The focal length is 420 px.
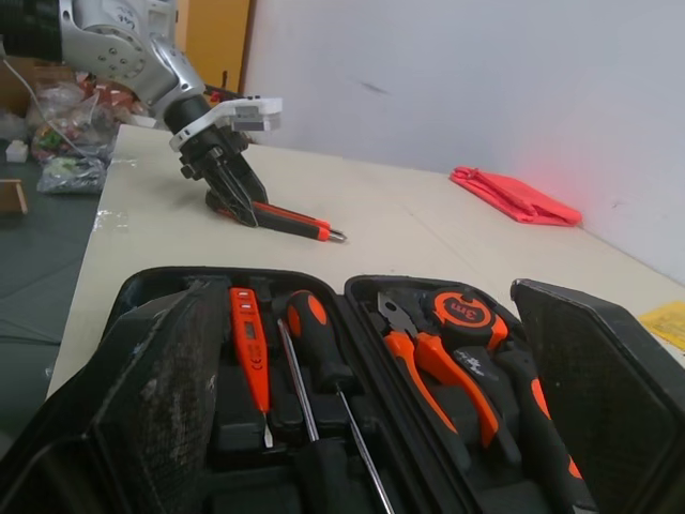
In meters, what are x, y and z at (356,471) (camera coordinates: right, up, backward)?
(0.007, -0.101, -0.197)

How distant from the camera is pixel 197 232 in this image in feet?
1.303

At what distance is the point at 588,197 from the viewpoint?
2.484ft

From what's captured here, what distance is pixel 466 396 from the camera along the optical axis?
25.2 cm

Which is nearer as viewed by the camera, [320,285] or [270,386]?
[270,386]

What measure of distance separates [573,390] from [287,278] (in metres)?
0.260

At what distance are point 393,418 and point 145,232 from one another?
27.7 centimetres

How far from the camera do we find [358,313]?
29.8 cm

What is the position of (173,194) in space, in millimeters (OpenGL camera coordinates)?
(-184, 69, -460)

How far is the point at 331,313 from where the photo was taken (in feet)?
0.981

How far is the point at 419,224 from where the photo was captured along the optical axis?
58.1 centimetres

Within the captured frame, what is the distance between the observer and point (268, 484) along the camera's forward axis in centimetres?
18.1

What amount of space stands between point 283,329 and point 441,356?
0.106 metres

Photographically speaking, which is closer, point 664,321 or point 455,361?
point 455,361

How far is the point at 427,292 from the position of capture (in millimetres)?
351

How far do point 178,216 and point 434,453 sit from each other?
32.5 centimetres

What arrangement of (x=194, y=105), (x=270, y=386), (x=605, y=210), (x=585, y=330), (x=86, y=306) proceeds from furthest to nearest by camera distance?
(x=605, y=210) → (x=194, y=105) → (x=86, y=306) → (x=270, y=386) → (x=585, y=330)

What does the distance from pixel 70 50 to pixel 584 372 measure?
0.422m

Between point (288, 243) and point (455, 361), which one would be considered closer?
point (455, 361)

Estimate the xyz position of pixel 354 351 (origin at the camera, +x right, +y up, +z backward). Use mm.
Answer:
(8, -59, -265)

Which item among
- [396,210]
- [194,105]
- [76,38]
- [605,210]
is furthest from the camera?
[605,210]

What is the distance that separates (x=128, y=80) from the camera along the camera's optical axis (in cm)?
38.5

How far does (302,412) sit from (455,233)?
1.379 ft
